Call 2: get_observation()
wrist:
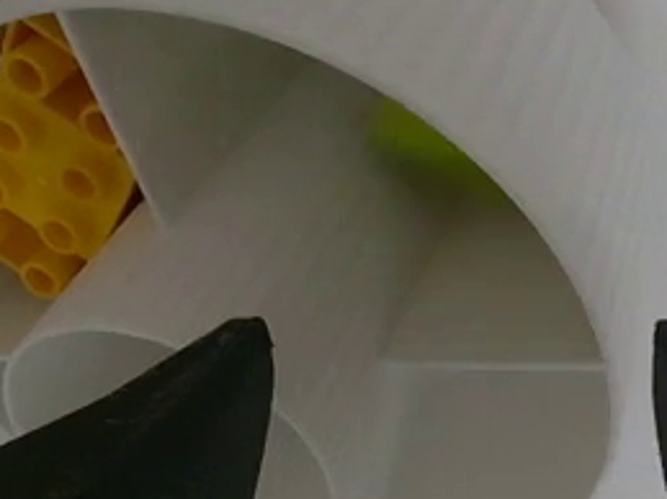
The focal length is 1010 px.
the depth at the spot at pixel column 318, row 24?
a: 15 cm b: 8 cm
a
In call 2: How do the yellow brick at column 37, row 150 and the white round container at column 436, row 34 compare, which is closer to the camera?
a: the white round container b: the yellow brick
a
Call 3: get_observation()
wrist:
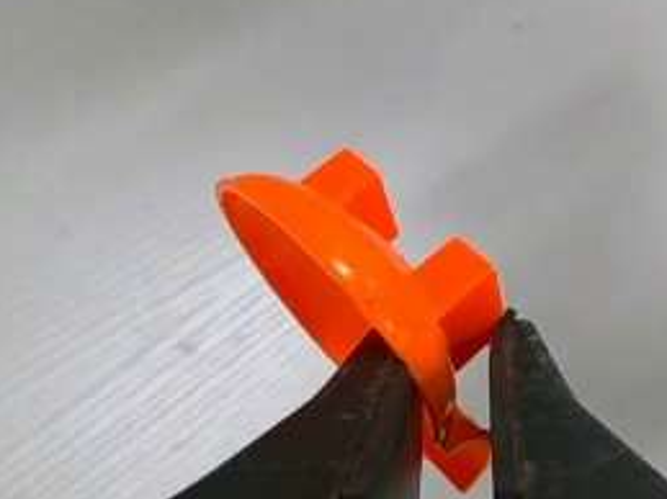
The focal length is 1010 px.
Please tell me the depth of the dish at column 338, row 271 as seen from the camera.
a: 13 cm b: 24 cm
a
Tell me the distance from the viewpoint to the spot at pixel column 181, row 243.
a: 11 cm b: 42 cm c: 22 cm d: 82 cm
b
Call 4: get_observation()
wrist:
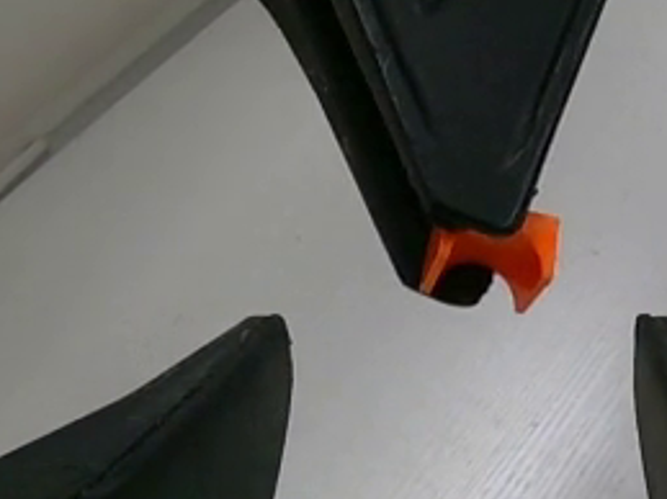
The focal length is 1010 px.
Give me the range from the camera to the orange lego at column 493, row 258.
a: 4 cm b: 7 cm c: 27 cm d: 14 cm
d
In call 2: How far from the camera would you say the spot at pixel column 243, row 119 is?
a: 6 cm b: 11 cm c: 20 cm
c
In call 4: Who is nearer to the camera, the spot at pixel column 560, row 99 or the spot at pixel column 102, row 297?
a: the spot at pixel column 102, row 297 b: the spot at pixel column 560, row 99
b
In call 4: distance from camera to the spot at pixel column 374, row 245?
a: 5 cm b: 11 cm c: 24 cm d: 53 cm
d
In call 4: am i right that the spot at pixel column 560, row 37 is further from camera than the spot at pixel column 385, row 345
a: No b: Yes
a
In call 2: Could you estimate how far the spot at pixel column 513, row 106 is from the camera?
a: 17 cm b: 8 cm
a
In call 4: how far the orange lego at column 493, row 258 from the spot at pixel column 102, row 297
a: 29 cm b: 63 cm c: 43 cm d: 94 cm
c
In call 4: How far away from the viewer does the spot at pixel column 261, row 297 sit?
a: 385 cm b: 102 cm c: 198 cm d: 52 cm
d
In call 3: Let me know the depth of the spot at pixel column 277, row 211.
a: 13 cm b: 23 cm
a
